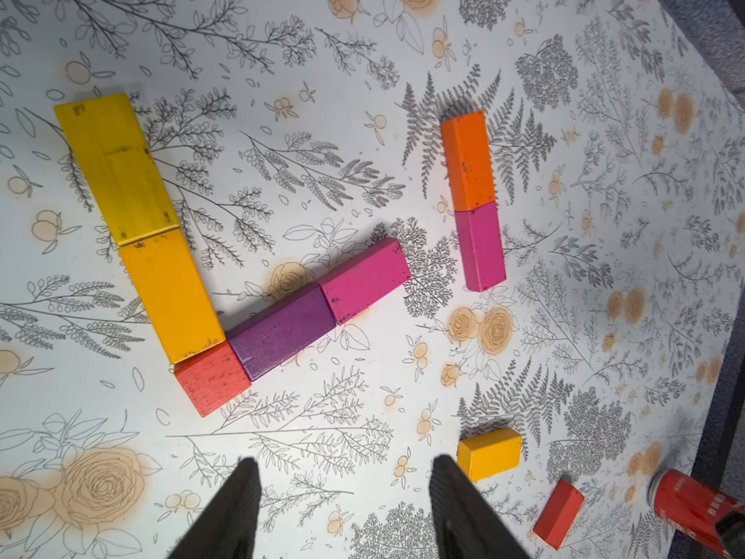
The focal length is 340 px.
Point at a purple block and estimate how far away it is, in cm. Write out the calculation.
Pixel: (288, 325)
Edge pixels: (237, 358), (327, 305)
Size in the image = sqrt((327 - 237)**2 + (358 - 305)**2) = 104 px
Actual size ~ 5.9 cm
Depth = focal length * actual size / size in the image = 340 * 5.9 / 104 = 19.3 cm
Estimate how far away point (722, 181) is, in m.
0.43
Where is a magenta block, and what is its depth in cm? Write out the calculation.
Pixel: (477, 224)
Edge pixels: (475, 209), (486, 289)
Size in the image = sqrt((486 - 475)**2 + (289 - 209)**2) = 81 px
Actual size ~ 5.8 cm
Depth = focal length * actual size / size in the image = 340 * 5.8 / 81 = 24.3 cm
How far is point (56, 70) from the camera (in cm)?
15.0
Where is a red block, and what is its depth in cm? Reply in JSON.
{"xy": [563, 508], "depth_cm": 34.8}
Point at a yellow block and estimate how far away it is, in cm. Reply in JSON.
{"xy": [100, 123], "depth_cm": 14.8}
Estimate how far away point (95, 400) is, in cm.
17.3
